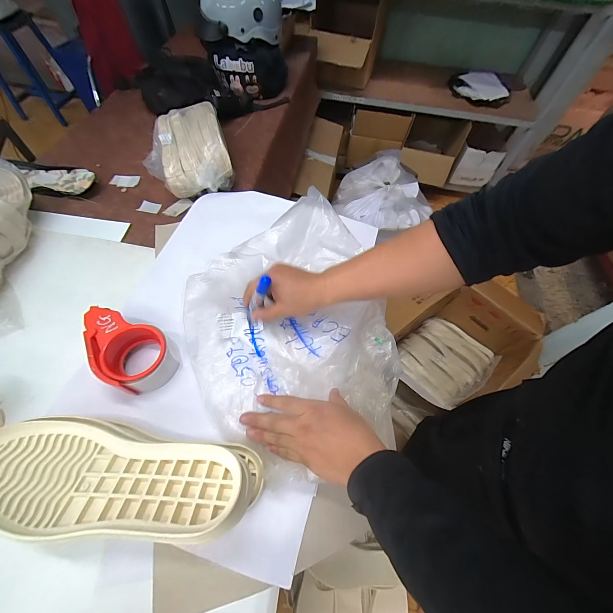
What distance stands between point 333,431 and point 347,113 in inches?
62.87

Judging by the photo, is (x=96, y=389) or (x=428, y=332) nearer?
(x=96, y=389)

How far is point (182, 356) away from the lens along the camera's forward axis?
42.7 cm

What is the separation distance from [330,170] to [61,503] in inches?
51.47

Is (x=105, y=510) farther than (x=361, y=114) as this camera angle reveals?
No

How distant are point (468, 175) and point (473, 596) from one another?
1.899m

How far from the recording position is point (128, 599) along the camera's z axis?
300mm

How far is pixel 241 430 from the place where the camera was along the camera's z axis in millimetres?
374

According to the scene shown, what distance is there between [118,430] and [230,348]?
170 millimetres

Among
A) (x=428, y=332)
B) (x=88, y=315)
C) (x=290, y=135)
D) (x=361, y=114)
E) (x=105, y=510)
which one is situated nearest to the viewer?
(x=105, y=510)

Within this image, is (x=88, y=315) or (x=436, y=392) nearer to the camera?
(x=88, y=315)

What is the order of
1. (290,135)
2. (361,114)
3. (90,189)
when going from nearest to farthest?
1. (90,189)
2. (290,135)
3. (361,114)

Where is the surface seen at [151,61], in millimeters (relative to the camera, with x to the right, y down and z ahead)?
(-406, -644, 720)

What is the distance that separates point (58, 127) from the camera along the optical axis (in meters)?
1.640

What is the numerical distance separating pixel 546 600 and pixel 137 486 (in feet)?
1.084

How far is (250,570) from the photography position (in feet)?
1.024

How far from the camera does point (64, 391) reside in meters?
0.398

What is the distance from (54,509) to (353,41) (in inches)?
67.90

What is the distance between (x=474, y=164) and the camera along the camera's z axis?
5.048ft

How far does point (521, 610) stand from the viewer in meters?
0.154

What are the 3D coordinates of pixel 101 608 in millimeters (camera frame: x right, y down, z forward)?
(-221, 326, 296)

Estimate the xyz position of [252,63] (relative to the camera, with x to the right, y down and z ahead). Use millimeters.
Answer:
(-151, -680, 768)

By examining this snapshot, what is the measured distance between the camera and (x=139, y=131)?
74.4cm
